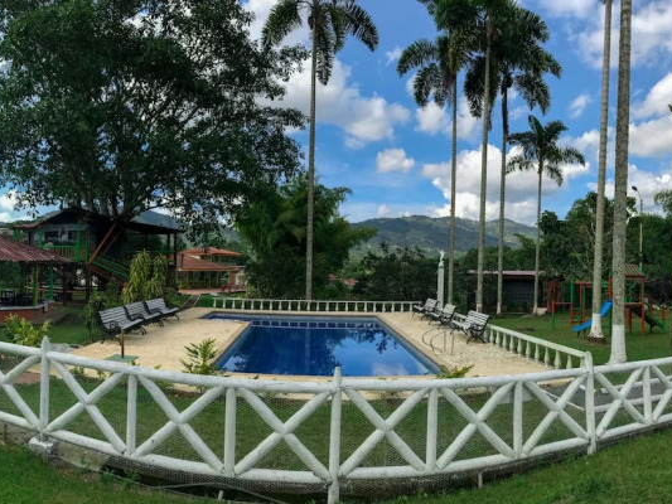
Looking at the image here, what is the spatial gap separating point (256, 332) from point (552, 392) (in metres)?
10.8

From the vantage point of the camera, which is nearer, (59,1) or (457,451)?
(457,451)

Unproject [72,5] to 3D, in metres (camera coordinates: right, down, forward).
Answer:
(-9.11, -8.51, 16.90)

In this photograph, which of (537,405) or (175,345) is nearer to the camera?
(537,405)

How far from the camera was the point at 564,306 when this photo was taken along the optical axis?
25710 mm

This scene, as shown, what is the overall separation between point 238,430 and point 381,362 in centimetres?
849

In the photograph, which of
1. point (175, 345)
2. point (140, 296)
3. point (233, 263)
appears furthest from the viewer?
point (233, 263)

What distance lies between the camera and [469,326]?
42.8ft

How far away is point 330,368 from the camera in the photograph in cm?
1164

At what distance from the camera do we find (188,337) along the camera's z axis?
12779 millimetres

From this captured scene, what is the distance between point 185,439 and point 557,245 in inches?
982

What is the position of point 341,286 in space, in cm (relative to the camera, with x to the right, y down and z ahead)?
(24, 178, 2555)

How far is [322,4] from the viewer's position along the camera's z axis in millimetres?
20605

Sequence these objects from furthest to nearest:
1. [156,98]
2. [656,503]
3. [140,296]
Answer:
[156,98] > [140,296] > [656,503]

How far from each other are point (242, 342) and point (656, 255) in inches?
1217

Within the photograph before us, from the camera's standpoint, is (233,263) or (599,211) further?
(233,263)

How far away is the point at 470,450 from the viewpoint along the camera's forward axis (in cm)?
446

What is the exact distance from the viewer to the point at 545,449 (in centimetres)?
479

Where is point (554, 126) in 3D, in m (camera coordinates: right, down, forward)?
(10.46, -6.03, 24.50)

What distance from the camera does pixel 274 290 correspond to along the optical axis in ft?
72.9

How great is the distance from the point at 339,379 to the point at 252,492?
3.81 ft

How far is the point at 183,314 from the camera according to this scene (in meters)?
18.2

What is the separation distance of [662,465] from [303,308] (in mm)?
16332
